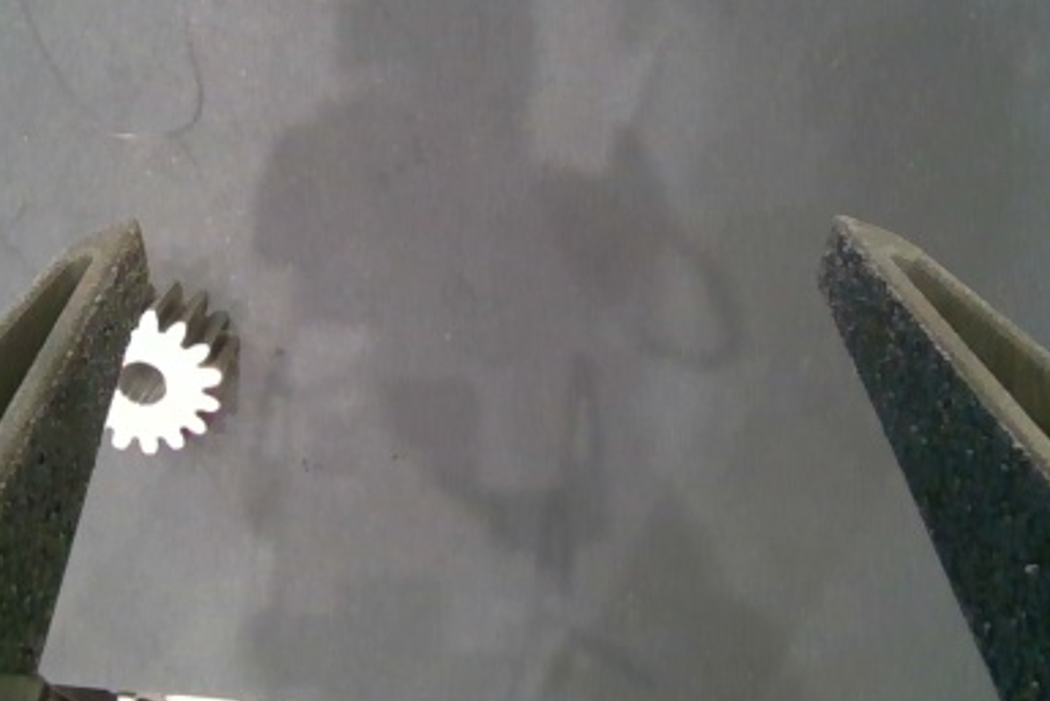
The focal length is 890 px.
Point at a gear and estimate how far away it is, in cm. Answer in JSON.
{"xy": [181, 358], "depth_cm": 27.7}
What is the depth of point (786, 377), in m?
0.307
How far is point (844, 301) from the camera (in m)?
0.122
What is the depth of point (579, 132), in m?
0.281
